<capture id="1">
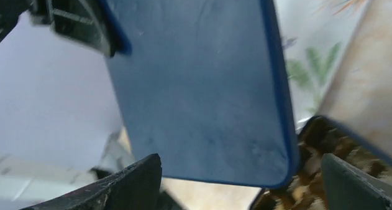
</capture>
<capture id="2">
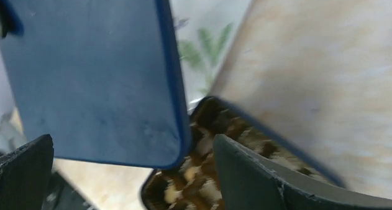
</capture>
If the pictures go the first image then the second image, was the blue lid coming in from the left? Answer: no
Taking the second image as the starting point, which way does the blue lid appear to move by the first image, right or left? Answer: right
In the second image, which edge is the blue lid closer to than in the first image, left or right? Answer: left
